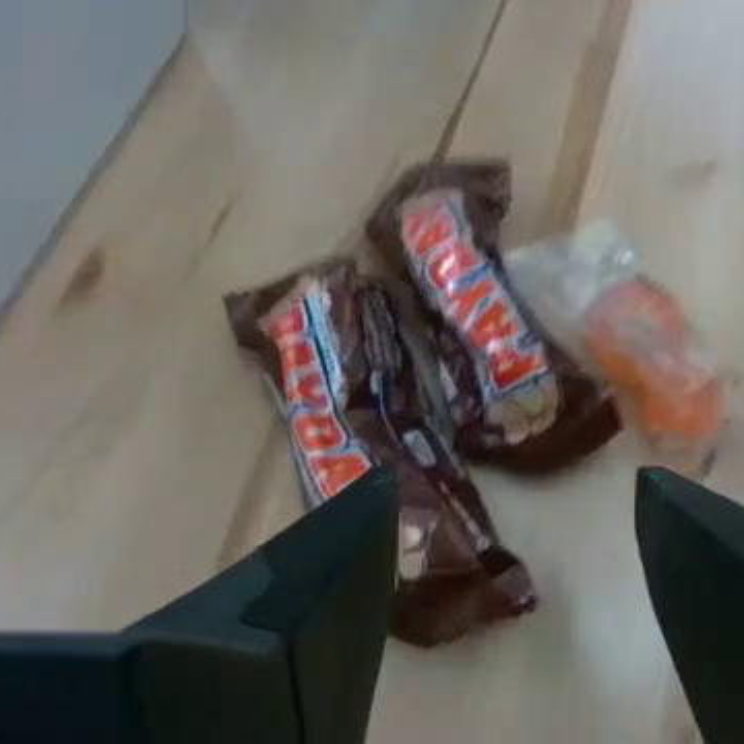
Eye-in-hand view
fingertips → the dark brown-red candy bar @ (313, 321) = 69 mm
